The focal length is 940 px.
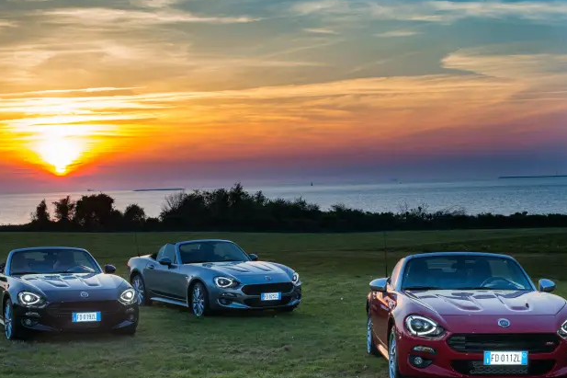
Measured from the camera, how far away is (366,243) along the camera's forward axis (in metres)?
42.6

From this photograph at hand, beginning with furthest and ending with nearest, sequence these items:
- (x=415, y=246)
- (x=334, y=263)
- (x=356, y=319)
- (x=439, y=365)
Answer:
1. (x=415, y=246)
2. (x=334, y=263)
3. (x=356, y=319)
4. (x=439, y=365)

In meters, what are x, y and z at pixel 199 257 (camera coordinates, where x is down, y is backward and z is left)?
(1.35, -18.65, 1.67)

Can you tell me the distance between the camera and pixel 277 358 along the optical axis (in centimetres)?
1223

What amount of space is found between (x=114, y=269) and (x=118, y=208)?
48.5m

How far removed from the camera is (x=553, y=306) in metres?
10.1

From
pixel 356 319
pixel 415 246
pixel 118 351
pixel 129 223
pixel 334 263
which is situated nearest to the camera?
pixel 118 351

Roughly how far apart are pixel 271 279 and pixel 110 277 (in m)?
3.30

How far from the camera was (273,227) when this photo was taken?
2224 inches

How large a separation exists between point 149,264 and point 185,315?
206 cm

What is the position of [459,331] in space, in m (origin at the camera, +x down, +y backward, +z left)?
(1.45, -9.49, -1.78)

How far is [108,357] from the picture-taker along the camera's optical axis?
12.5m

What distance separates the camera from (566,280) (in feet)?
81.9

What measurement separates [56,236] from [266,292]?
35162mm

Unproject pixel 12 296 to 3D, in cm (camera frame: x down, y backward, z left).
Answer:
(168, -1460, 423)

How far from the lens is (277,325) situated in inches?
633

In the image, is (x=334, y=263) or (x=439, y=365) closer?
(x=439, y=365)

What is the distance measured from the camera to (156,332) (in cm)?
1525

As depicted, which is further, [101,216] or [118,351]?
[101,216]

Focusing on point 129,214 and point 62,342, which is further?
point 129,214

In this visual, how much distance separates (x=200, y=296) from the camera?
1750 centimetres

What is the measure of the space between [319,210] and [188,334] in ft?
154

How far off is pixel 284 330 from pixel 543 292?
17.3ft
